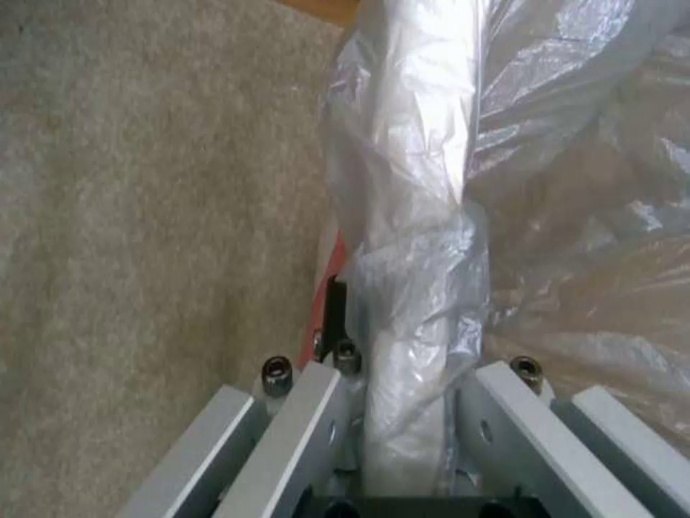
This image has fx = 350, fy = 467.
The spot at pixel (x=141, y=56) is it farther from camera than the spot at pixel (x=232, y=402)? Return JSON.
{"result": true}
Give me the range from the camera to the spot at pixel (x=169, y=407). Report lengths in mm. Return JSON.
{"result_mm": 302}
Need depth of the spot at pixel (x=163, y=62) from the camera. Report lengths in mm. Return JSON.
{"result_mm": 372}
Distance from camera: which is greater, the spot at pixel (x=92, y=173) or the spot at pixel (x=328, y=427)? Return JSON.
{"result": "spot at pixel (x=92, y=173)"}
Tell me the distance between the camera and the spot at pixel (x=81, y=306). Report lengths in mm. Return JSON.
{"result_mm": 300}
